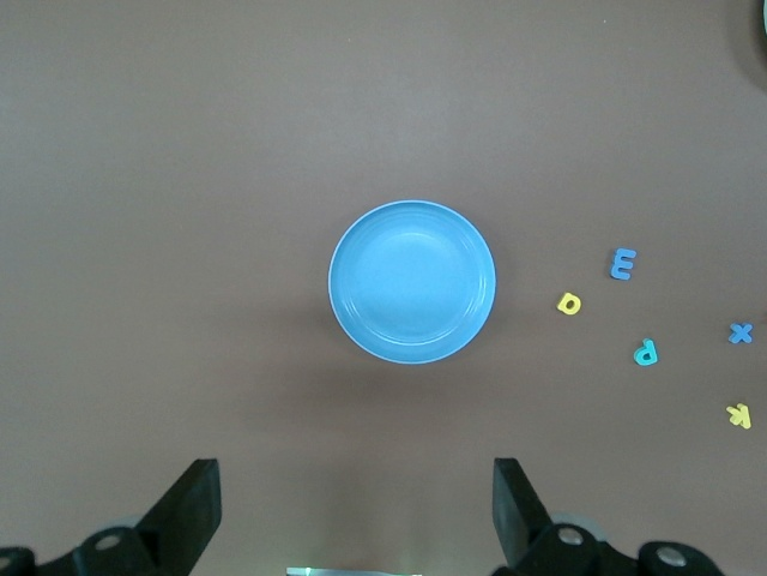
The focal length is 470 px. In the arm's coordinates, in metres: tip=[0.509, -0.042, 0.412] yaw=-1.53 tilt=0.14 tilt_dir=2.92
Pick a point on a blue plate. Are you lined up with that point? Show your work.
Blue plate: pixel (411, 279)
Where the gripper would land: (391, 268)
Offset right in the image ≈ 0.025 m
Offset up in the image ≈ -0.013 m
Image right, in the arm's axes = (cos(yaw), sin(yaw)) = (cos(-1.53), sin(-1.53)) = (0.041, -0.999)
Image up, in the arm's axes = (-sin(yaw), cos(yaw)) = (0.999, 0.041)
Move = offset right * image right + offset up * image up = 0.025 * (0.041, -0.999) + (-0.013) * (0.999, 0.041) = (-0.012, -0.026) m
New position = tip + move = (0.509, -0.042) + (-0.012, -0.026) = (0.497, -0.068) m
Distance to move = sqrt((-0.012)^2 + (-0.026)^2) = 0.029 m
Lined up (within 0.02 m)? 0.029 >= 0.02, so no
